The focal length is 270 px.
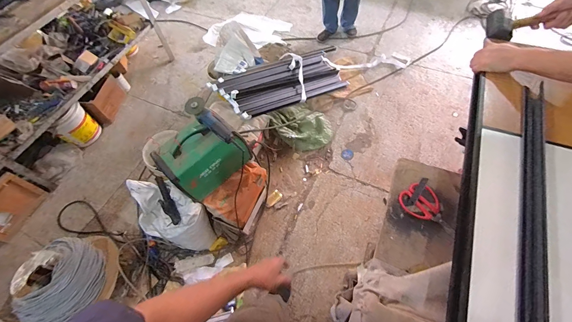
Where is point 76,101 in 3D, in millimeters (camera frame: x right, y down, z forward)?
(-1470, -418, 1884)

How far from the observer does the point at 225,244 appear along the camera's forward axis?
5.154 feet

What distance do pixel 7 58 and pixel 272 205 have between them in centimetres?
197.6

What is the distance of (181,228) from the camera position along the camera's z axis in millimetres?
1366

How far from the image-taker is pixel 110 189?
6.085 feet

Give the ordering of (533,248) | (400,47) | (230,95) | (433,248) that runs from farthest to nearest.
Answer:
(400,47) > (230,95) > (433,248) > (533,248)

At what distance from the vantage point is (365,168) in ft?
5.933

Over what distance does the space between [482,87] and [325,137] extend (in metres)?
1.166

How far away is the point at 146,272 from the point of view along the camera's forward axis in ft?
4.733

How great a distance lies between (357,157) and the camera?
6.079 feet

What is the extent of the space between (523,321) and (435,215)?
0.286 meters

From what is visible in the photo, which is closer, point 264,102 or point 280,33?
point 264,102

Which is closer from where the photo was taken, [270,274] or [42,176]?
[270,274]

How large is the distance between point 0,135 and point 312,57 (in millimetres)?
2188

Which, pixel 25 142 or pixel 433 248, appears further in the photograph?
pixel 25 142

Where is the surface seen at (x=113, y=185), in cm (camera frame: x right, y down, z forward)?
(-119.3, 16.9, 186.2)

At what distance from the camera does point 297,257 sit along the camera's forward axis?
5.034 feet

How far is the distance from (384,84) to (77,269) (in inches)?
90.97

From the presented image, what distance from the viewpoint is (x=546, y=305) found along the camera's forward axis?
1.555 feet

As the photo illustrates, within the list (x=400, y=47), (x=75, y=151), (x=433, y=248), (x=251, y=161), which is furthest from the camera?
(x=400, y=47)

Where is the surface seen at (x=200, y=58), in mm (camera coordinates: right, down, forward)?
(-818, -979, 2580)

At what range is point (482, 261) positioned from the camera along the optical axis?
533mm

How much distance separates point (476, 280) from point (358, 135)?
147.6 centimetres
